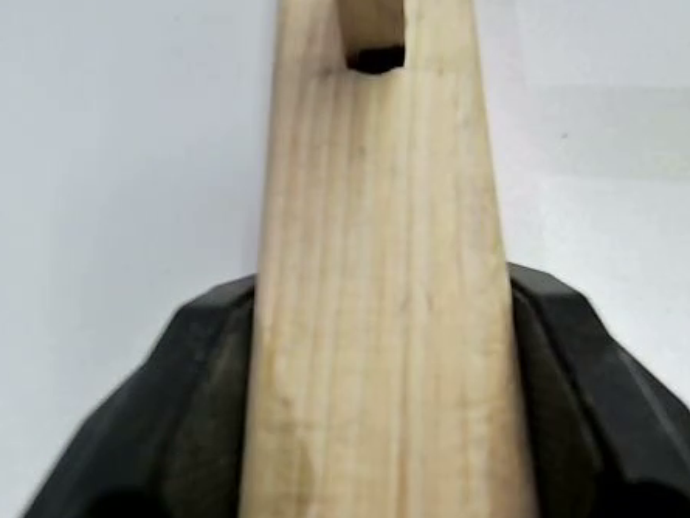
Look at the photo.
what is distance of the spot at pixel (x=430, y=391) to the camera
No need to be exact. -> Around 7 cm.
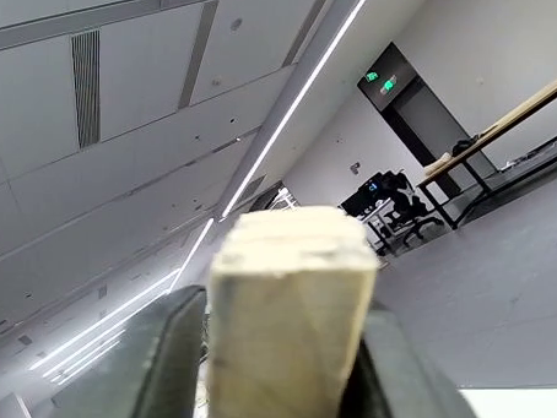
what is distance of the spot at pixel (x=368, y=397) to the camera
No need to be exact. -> Around 6 cm.
